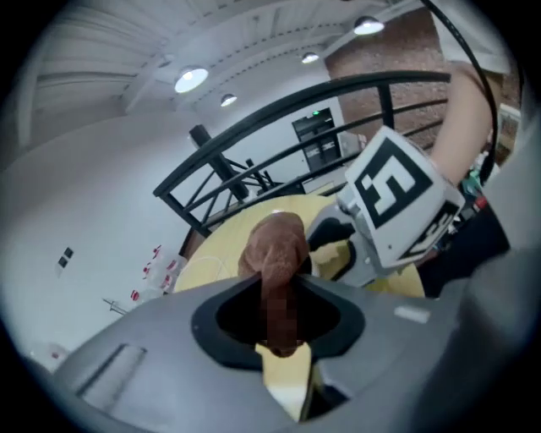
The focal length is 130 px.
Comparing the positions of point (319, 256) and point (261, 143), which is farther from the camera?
point (261, 143)

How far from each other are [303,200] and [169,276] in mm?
1820

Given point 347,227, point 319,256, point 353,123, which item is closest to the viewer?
point 347,227

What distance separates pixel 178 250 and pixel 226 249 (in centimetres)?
191.4

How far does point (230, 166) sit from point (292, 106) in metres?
1.38

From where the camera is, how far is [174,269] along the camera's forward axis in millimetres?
1363

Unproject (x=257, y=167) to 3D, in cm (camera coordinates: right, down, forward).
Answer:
(-6.5, -21.9, 60.7)

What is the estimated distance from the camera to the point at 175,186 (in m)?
0.61

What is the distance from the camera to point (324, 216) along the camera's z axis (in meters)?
0.18

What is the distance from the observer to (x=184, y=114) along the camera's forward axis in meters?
2.89

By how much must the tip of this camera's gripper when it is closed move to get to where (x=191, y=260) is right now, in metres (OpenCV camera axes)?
(-0.280, 0.114, 0.274)

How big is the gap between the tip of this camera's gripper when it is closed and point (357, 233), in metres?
0.09

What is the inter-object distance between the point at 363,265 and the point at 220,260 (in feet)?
1.07

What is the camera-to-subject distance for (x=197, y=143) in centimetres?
129.5

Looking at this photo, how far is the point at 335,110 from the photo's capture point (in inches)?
156.42

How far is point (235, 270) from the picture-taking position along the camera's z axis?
0.908ft

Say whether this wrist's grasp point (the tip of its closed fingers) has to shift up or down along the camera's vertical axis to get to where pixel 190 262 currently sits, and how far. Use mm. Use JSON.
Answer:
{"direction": "down", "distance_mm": 119}

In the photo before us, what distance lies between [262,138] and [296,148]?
478.0 centimetres

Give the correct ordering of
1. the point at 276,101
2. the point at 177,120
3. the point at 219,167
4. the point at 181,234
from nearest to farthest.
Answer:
the point at 276,101, the point at 219,167, the point at 181,234, the point at 177,120

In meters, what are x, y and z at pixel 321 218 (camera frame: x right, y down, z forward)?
(0.075, 0.009, 0.180)

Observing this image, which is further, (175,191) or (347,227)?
(175,191)

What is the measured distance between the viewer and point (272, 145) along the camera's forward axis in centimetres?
473.7

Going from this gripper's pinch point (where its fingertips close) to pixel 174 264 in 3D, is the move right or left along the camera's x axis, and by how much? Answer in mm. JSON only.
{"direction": "left", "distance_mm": 1273}

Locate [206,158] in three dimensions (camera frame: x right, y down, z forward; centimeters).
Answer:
(-30.0, -25.3, 53.8)

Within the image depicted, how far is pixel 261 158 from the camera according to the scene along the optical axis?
16.244 feet

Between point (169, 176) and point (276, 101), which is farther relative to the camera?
point (169, 176)

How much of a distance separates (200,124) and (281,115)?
131.6 centimetres
